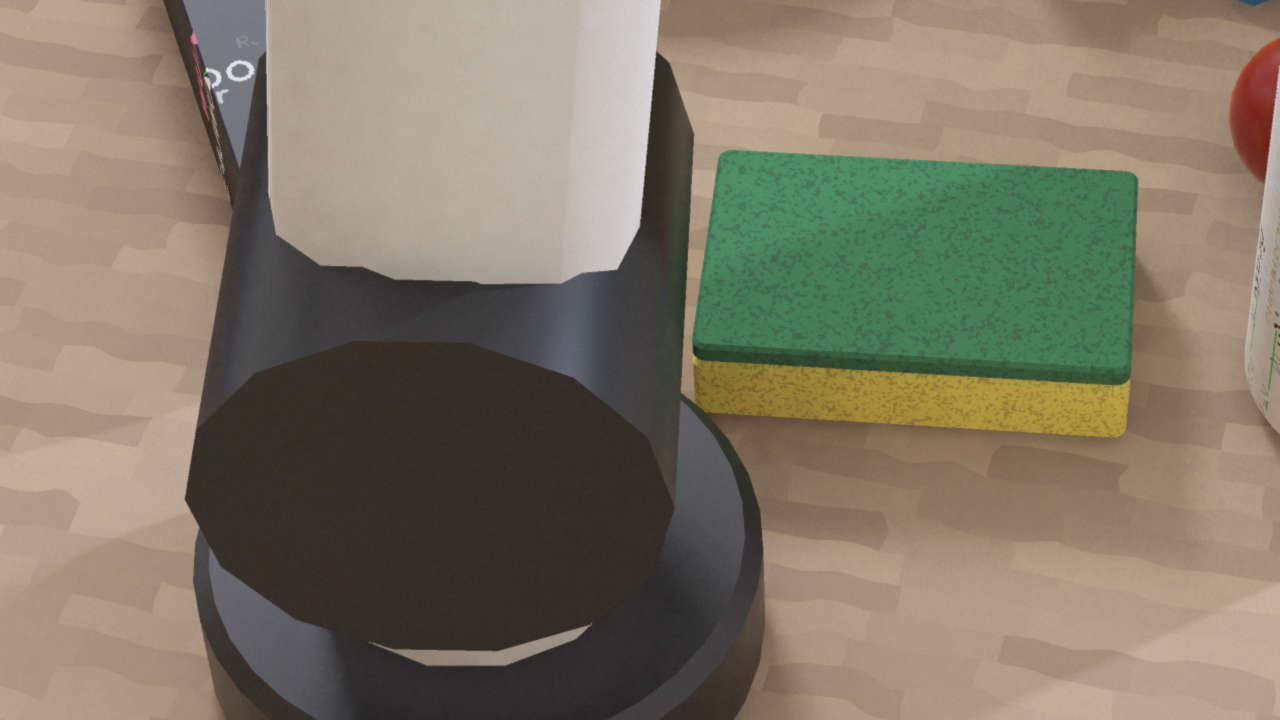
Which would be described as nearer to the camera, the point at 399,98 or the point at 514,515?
the point at 399,98

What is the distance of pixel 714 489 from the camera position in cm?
81.5

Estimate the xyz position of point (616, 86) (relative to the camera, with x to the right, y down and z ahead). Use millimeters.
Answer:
(-4, -51, 677)

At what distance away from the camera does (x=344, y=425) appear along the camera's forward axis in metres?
0.70

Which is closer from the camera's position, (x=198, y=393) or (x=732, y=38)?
(x=198, y=393)

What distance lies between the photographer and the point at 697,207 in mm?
923

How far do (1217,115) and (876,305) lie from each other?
0.13m

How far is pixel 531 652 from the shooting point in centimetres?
78.5

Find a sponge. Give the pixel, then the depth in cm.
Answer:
(918, 293), 86.6 cm

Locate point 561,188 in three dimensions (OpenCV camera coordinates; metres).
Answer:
(-0.015, -0.032, 0.684)

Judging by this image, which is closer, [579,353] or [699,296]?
[579,353]

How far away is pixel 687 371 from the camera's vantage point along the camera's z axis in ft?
2.91

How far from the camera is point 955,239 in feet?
2.88

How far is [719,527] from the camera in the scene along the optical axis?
80.8 cm

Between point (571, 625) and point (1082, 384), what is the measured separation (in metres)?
0.17

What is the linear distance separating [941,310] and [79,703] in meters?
0.22

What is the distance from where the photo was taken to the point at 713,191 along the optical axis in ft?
2.93

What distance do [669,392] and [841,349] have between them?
135 millimetres
